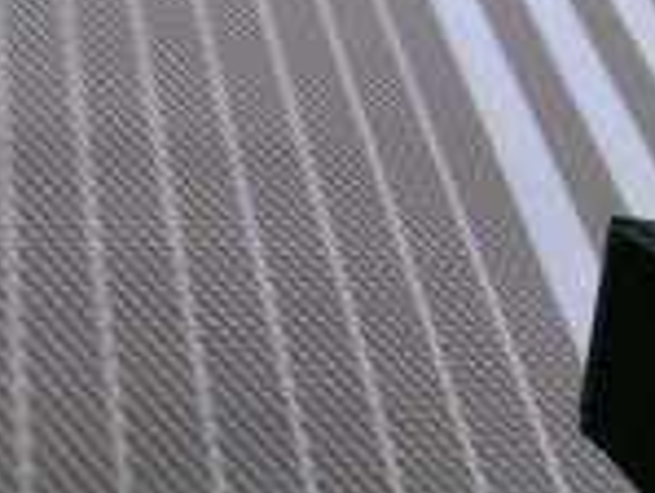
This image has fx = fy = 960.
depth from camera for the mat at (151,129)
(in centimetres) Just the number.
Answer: 15.8
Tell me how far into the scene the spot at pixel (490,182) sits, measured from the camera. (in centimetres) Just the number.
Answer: 17.8
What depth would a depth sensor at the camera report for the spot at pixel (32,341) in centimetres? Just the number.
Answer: 12.9
